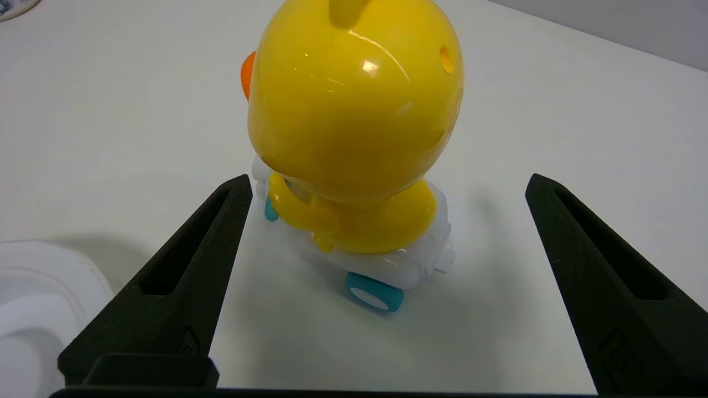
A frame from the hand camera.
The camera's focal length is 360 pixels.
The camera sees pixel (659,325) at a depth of 7 cm.
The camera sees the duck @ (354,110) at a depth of 8 cm.
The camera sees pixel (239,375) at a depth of 15 cm.
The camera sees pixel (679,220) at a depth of 19 cm.
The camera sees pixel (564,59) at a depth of 25 cm.
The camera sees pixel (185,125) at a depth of 21 cm.
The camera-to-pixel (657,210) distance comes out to 19 cm.
